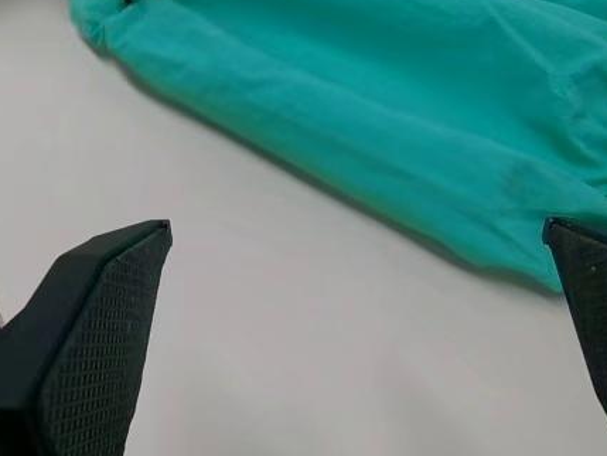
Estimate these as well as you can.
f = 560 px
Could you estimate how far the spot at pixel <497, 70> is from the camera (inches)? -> 11.1 inches
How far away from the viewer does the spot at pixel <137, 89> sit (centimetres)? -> 28.3 centimetres
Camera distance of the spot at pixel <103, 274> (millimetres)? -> 74 millimetres
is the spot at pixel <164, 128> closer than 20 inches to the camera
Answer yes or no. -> Yes
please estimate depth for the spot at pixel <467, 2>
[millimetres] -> 280 millimetres
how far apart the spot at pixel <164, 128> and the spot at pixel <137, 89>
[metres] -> 0.030 metres
